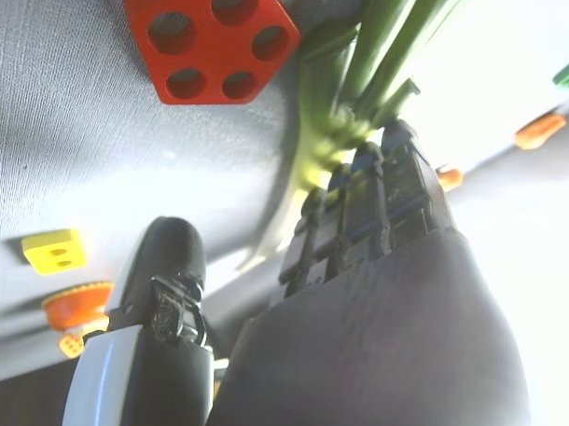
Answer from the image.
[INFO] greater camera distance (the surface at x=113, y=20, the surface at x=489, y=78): surface at x=489, y=78
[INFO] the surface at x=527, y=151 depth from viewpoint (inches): 16.0
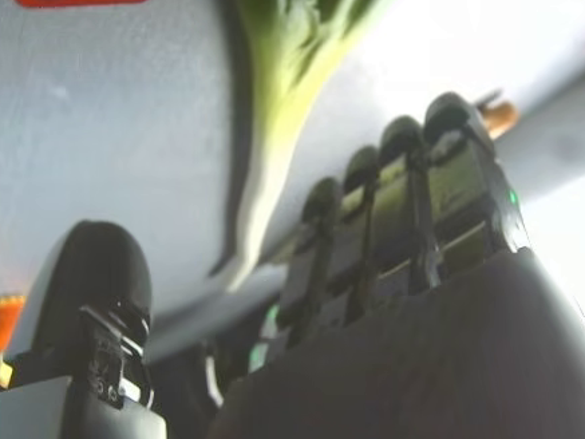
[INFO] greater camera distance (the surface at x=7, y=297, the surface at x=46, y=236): surface at x=7, y=297
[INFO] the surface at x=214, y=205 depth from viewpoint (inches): 11.7
